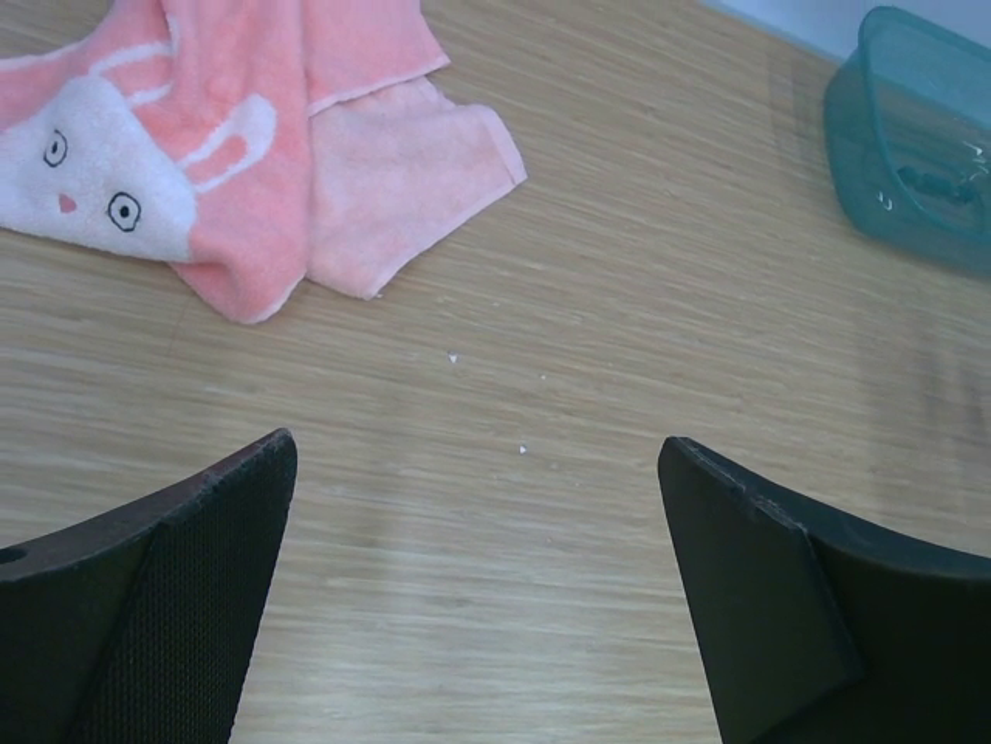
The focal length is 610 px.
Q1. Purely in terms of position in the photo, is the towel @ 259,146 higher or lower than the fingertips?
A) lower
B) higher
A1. B) higher

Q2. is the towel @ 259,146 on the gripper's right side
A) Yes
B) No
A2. B) No

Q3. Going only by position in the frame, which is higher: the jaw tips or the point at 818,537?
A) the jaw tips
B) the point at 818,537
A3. A) the jaw tips

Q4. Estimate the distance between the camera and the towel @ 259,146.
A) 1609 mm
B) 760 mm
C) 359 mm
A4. C) 359 mm

